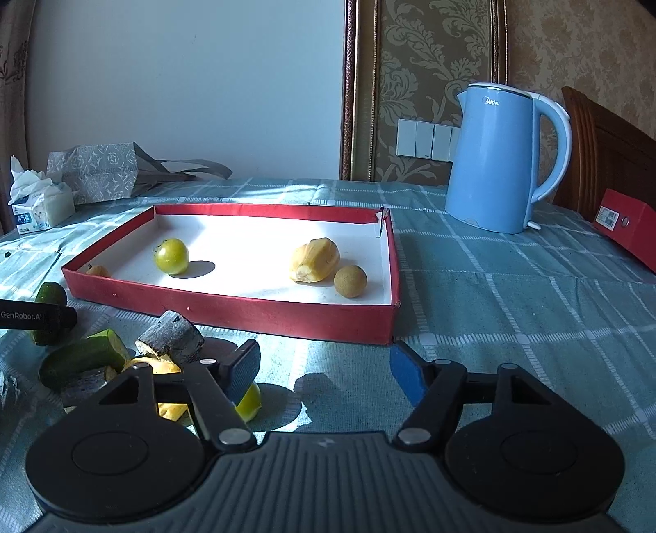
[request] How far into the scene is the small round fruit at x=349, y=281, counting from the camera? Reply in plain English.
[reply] It's roughly 24.7 cm from the lens.
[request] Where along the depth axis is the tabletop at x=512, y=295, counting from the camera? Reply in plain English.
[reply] 27.1 cm, roughly.
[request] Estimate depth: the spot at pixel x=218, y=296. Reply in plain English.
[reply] Roughly 19.9 cm from the viewpoint.
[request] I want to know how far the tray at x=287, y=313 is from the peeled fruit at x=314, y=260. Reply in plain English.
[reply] Straight line: 7.9 cm.
